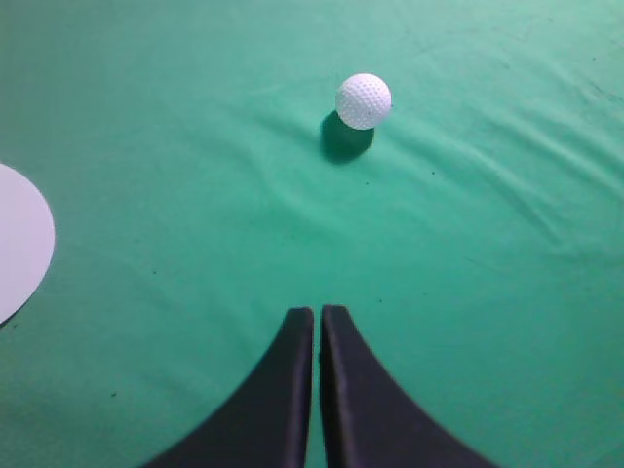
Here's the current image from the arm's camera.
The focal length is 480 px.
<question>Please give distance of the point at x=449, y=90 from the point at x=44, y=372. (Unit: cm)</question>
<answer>approx. 34.5 cm</answer>
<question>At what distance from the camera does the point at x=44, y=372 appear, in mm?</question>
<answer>approx. 274 mm</answer>
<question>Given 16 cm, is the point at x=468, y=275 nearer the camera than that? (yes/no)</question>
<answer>no</answer>
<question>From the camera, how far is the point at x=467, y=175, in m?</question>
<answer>approx. 0.361 m</answer>
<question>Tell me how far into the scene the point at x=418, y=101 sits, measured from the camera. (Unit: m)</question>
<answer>approx. 0.382 m</answer>
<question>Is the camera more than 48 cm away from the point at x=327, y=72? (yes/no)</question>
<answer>no</answer>
